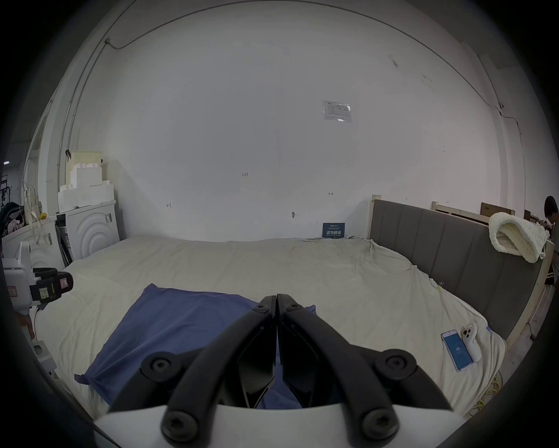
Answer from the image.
what is distance of pixel (154, 309) to the camera
Answer in metres. -> The camera sees pixel (154, 309) at a depth of 0.399m.
From the camera, how far is pixel (289, 136) (metres)? -> From the viewpoint of this photo, pixel (289, 136) is 1.051m away.
What's the camera depth reading for pixel (319, 111) (metres)? -> Pixel (319, 111) is at a depth of 1.009m.
pixel (256, 317) or pixel (331, 176) nearer to camera -> Of pixel (331, 176) and pixel (256, 317), the one nearer the lens is pixel (256, 317).
